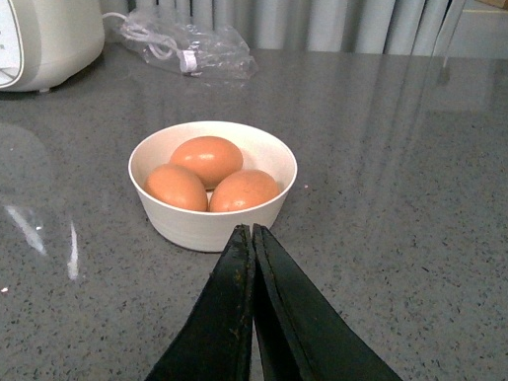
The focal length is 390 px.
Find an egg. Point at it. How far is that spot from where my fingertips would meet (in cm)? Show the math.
Where the fingertips would meet: pixel (240, 237), depth ≈ 10.0 cm
Egg: pixel (250, 188), depth ≈ 25.5 cm
Forward = object depth - fingertip depth = 25.5 - 10.0 = 15.5 cm
Right of the fingertips ≈ 1.8 cm
Down from the fingertips ≈ 0.3 cm
Straight-line distance = √(forward² + right² + down²) = √(15.5² + 1.8² + 0.3²) = 15.6 cm
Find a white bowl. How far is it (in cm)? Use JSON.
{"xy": [194, 230], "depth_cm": 24.5}
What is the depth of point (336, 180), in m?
0.343
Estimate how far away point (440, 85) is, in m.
0.538
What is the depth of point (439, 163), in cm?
36.8
